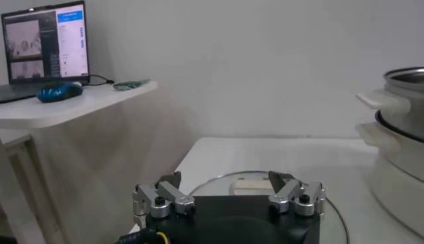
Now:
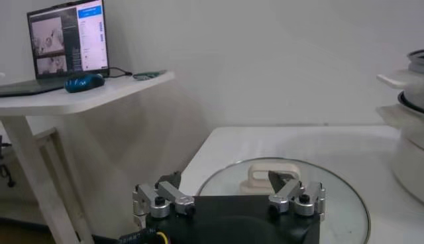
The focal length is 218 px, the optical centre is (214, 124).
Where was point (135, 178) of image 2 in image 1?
[116, 188]
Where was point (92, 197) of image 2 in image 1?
[69, 208]
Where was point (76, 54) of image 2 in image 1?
[54, 59]
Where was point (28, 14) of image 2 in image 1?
[2, 15]
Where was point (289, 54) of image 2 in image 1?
[273, 66]
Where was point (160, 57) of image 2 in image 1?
[144, 65]
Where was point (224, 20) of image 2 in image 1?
[210, 31]
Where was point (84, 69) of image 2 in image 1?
[62, 75]
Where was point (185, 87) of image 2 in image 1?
[169, 97]
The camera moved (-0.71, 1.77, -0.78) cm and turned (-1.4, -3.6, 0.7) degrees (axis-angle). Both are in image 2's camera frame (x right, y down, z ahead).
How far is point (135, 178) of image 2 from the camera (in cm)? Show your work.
Same point in image 1: (116, 188)
Lens distortion: small
With the camera's turn undone = (116, 188) rotated by (1.4, 3.6, -0.7) degrees = (133, 182)
Parallax in y = 182 - 178 = 4 px, too small to triangulate
Depth ~ 99.0 cm
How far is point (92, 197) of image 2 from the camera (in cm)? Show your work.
Same point in image 1: (69, 208)
Lens distortion: small
With the camera's turn undone = (69, 208) rotated by (1.4, 3.6, -0.7) degrees = (90, 200)
Parallax in y = 200 - 197 = 3 px, too small to triangulate
Depth ~ 112.9 cm
